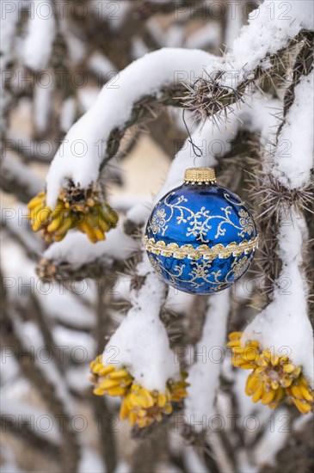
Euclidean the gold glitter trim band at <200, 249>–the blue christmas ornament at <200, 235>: 0.009 m
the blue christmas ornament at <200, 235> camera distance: 0.474 m
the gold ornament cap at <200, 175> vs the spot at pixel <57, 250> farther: the spot at pixel <57, 250>
